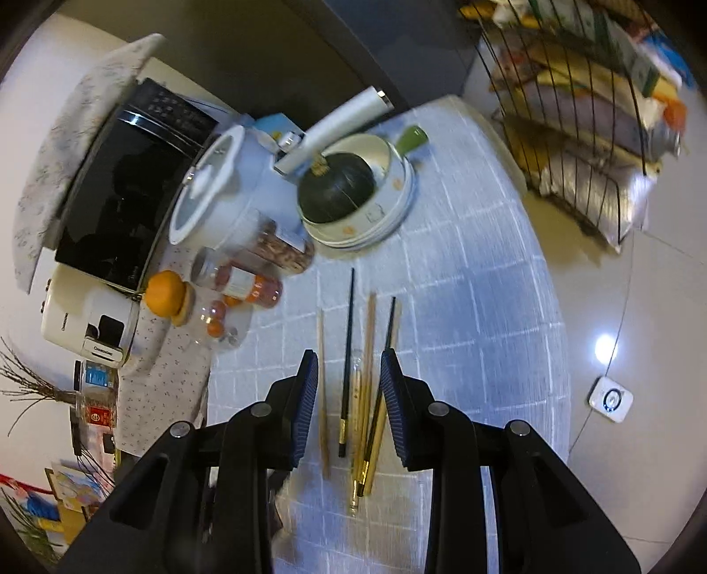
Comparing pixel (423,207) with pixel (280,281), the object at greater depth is pixel (280,281).
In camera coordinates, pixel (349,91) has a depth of 50.6 cm.
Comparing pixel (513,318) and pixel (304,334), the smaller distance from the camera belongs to pixel (513,318).
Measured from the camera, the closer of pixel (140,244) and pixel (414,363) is pixel (414,363).
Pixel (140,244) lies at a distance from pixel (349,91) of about 59.0 cm.
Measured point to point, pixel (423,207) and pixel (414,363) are 19.5 cm apart.
